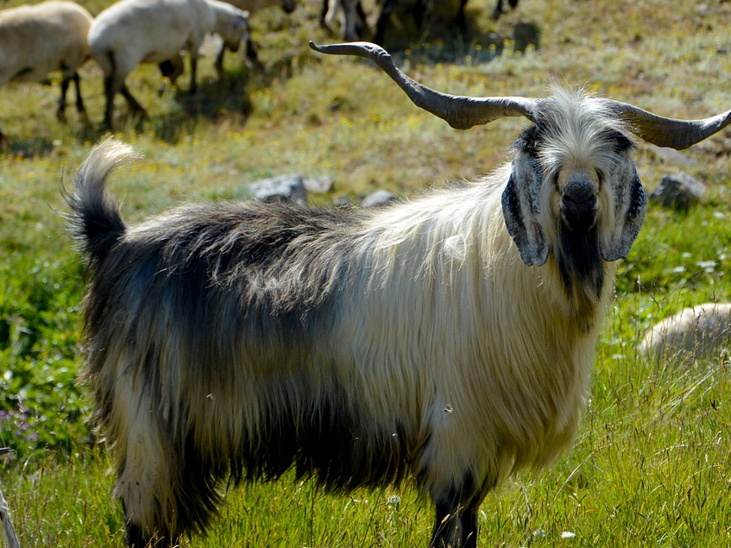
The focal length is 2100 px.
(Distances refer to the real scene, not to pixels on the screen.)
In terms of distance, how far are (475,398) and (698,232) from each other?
9.21 meters

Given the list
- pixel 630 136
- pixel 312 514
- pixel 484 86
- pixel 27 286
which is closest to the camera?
pixel 630 136

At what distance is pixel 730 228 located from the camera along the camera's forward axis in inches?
653

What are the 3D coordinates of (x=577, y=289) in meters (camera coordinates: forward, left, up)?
(7.40, -0.75, -0.05)

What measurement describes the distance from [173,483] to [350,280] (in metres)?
1.07

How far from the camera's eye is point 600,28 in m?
27.9

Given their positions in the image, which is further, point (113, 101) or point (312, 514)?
point (113, 101)

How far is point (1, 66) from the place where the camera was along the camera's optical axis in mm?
25747

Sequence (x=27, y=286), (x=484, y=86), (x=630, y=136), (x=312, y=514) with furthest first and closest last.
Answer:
1. (x=484, y=86)
2. (x=27, y=286)
3. (x=312, y=514)
4. (x=630, y=136)

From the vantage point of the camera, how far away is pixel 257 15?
3223cm

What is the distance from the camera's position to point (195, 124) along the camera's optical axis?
83.7 feet

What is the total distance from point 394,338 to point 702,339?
394 centimetres

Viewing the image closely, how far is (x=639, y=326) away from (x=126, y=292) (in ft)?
13.4

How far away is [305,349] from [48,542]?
189 cm

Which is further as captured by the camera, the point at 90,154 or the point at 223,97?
the point at 223,97

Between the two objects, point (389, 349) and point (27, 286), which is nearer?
point (389, 349)

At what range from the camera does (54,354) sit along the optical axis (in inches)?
590

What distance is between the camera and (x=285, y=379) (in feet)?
26.5

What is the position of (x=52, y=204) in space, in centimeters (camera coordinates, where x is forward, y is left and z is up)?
(2007, 298, 66)

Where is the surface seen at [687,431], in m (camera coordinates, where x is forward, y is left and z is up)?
(9.57, -1.47, -0.72)

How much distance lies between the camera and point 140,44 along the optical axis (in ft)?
85.8

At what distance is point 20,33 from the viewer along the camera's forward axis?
26.0 metres

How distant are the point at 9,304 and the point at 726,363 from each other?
688 centimetres
